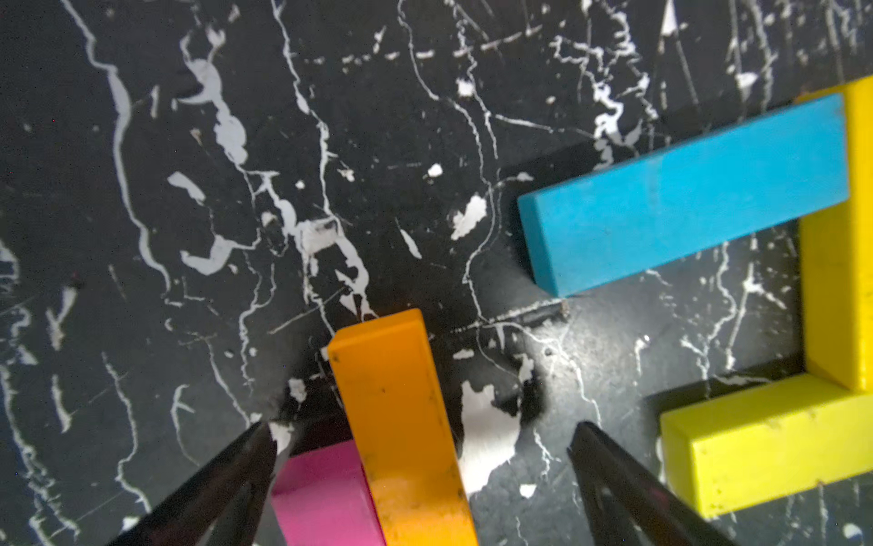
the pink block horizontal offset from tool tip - 3.2 centimeters left.
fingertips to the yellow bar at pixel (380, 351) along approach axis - 0.5 centimeters.
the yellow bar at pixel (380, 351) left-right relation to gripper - Left.
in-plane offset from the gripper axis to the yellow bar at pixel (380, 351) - 1.3 centimeters left / 2.9 centimeters up.
